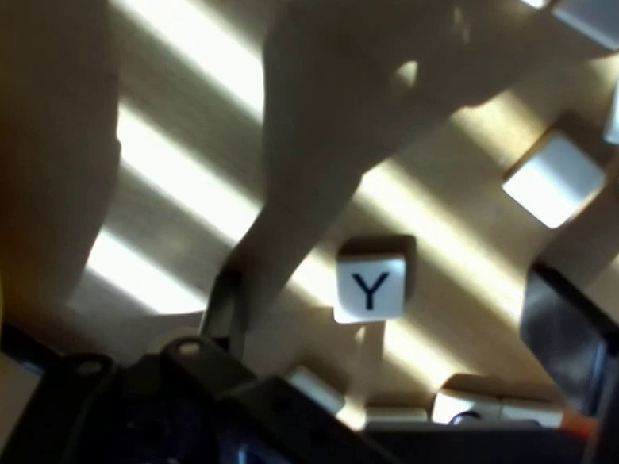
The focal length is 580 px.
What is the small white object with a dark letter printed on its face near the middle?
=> A letter tile marked Y
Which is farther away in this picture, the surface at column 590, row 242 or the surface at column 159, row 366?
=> The surface at column 590, row 242, by depth.
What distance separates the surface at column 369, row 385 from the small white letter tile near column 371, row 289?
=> approx 35 mm
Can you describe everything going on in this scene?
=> Several small white cube-like tiles are scattered on a brownish surface, and one near the middle shows a dark letter Y. Bright diagonal bands of light and deep shadows cross the surface. Dark gripper parts show along the bottom and right edges.
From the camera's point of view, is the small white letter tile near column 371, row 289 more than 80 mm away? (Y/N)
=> Y.
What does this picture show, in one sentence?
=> A gripper's view of small white tiles, one marked with a Y, on a surface striped with light and shadow.
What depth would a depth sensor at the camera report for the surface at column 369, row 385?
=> 175 mm, roughly.
